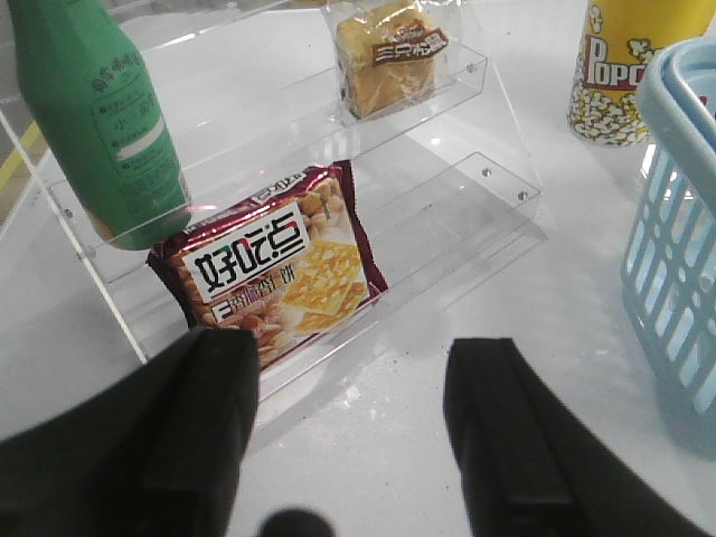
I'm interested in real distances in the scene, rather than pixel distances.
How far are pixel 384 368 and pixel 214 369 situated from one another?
32.1cm

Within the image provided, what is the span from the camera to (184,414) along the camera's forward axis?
88mm

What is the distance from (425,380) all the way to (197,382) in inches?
12.77

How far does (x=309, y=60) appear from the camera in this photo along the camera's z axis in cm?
73.1

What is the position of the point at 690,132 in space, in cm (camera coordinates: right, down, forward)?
(17.2, -5.8, 28.6)

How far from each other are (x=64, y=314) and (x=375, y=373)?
0.869ft

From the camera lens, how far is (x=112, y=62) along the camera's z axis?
0.288 metres

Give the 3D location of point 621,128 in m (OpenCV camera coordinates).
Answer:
(0.263, -0.116, 0.554)

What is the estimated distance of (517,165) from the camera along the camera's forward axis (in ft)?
1.846

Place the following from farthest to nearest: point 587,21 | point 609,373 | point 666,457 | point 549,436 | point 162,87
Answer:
point 162,87, point 587,21, point 609,373, point 666,457, point 549,436

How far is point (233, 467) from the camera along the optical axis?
9.2 centimetres

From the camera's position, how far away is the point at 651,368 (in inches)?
15.76

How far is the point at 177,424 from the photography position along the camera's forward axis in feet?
0.280

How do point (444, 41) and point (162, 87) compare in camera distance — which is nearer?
point (444, 41)

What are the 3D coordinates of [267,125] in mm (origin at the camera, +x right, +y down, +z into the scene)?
(-105, -136, 632)

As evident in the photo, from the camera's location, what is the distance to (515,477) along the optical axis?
7.5cm

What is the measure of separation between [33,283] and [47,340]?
0.230 ft

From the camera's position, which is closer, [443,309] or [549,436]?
[549,436]

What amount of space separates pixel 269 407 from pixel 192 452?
1.075 ft

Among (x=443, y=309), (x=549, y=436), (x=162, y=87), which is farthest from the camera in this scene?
(x=162, y=87)

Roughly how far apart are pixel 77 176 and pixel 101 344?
0.561ft

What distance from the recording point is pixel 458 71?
1.513ft

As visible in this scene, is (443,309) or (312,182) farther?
(443,309)
